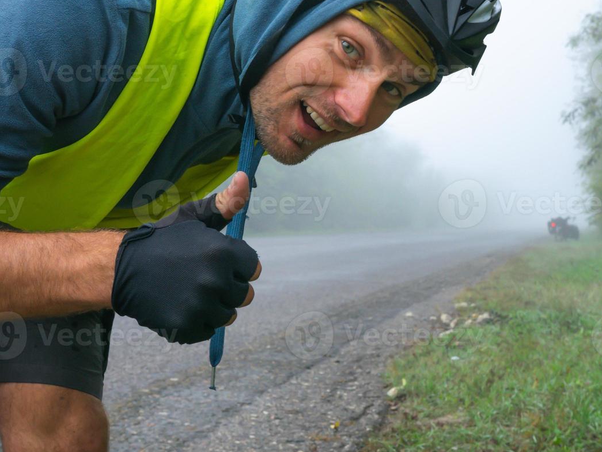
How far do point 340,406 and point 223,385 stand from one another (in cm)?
72

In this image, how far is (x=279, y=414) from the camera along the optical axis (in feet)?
10.7

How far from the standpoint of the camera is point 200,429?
3017mm

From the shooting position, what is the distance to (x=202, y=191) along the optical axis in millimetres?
2221

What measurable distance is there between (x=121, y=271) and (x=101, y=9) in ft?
1.77

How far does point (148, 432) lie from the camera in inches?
116

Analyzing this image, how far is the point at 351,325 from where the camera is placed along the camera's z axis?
5.73 metres

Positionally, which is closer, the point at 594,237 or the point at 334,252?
the point at 334,252

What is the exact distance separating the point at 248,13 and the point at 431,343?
3.66 metres

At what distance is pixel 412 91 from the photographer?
6.09 ft

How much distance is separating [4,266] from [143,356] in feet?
10.4

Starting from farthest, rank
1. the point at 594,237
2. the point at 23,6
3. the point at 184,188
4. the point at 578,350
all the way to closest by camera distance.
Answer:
the point at 594,237
the point at 578,350
the point at 184,188
the point at 23,6

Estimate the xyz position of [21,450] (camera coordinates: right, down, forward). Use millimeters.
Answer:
(-599, 483, 1454)

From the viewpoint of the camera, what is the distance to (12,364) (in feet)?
4.95

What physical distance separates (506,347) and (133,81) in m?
3.85

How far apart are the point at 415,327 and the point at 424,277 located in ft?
14.6

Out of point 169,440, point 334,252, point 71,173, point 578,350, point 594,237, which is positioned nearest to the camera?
point 71,173

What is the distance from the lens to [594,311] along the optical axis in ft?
20.8

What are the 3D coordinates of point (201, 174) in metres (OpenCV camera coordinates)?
(-0.31, -0.16, 2.10)

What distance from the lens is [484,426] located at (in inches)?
118

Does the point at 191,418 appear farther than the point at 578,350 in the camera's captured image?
No

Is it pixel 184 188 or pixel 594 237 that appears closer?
pixel 184 188

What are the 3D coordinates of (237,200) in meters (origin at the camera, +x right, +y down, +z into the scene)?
(-0.15, -0.06, 1.50)
